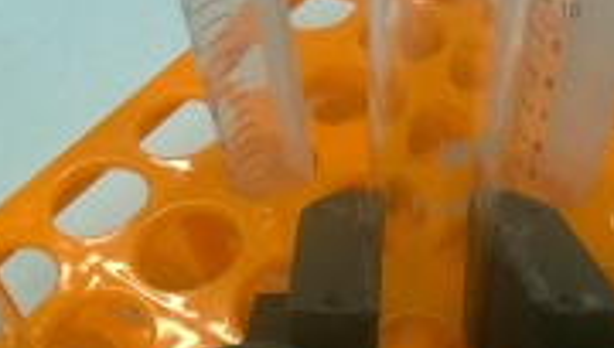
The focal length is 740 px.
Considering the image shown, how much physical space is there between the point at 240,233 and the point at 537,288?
6.3 centimetres

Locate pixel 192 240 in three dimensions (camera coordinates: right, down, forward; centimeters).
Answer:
(-2.0, 1.2, 13.3)

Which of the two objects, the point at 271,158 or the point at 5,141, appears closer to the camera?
the point at 271,158

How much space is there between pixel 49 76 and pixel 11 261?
5.09 inches

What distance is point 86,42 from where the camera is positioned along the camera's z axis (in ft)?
0.869

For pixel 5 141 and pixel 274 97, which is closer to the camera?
pixel 274 97

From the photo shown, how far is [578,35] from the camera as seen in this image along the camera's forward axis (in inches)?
3.87

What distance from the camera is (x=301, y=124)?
5.11 inches

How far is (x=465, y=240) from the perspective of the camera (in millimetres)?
82

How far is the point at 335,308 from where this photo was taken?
7.6 cm

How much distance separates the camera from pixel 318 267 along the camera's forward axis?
0.083m

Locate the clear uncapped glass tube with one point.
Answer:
(451, 59)

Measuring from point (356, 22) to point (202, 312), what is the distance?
7.8 cm

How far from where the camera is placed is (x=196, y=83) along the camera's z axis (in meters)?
0.159

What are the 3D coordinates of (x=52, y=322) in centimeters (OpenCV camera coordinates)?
(-4.0, 2.4, 12.0)

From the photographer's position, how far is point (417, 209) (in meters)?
0.079

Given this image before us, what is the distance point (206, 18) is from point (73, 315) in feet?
0.169
